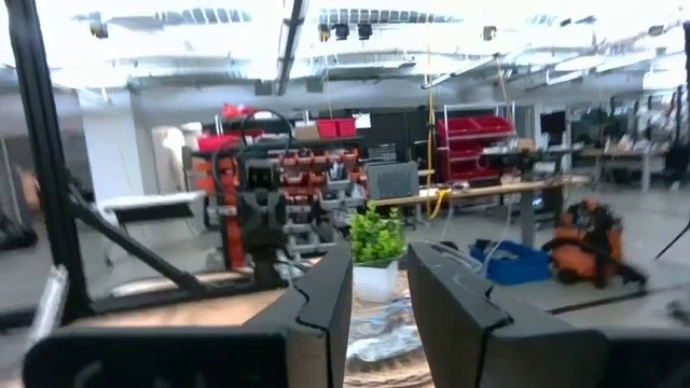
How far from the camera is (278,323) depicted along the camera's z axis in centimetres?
5.9

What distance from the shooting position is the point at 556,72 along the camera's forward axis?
5317 mm

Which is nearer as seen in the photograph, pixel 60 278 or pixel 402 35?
pixel 60 278

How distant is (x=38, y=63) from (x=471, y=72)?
5516 mm

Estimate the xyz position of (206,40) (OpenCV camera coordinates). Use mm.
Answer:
(-1802, -1992, 4461)

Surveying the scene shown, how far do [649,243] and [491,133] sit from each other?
1999 millimetres

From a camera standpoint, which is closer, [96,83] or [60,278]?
[60,278]

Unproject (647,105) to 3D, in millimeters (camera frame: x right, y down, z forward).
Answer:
(4450, -1337, 5120)

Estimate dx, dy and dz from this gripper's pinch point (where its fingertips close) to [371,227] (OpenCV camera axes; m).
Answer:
(0.034, 0.040, 0.518)

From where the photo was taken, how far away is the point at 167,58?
4690 mm

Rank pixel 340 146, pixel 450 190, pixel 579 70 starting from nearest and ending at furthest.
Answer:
1. pixel 340 146
2. pixel 450 190
3. pixel 579 70

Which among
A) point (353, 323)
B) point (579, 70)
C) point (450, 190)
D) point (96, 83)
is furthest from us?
point (579, 70)

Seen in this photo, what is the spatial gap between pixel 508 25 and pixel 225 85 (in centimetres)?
406.3

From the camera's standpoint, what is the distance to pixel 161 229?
3.58m

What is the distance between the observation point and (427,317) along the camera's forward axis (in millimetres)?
88

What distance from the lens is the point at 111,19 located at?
406.3 centimetres

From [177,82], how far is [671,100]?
703.6 cm

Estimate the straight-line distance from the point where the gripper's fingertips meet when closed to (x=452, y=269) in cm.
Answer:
2.9

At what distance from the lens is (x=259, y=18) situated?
4260mm

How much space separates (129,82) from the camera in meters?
4.72

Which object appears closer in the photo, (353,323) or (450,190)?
(353,323)

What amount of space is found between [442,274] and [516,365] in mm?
32

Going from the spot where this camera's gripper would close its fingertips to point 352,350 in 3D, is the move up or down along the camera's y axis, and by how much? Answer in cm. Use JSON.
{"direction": "down", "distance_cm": 18.2}

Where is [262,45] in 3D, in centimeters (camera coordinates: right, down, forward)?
(-113.0, -200.7, 467.0)

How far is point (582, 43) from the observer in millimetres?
5034

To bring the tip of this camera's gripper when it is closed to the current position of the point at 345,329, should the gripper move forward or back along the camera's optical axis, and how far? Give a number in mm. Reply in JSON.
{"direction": "back", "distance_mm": 23}

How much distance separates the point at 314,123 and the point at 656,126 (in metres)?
5.48
